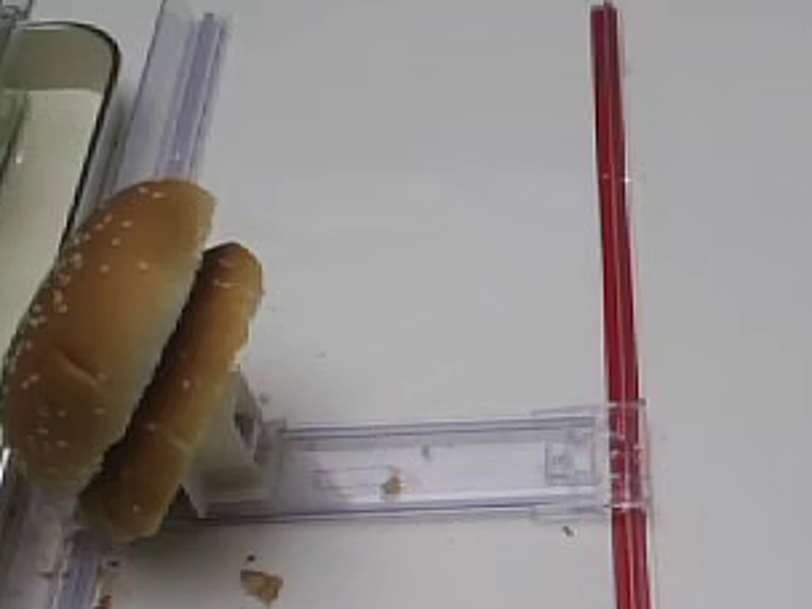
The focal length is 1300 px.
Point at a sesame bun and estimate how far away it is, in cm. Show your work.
Position in the image: (86, 348)
Opposite edges: (25, 473), (172, 179)
Span in pixels = sqrt((172 - 25)^2 + (473 - 179)^2) = 329 px
Actual span ≈ 8.5 cm
Depth = focal length * actual span / span in pixels = 1300 * 8.5 / 329 = 33.6 cm
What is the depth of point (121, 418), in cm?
32.5
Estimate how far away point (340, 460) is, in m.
0.411
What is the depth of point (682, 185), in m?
0.479
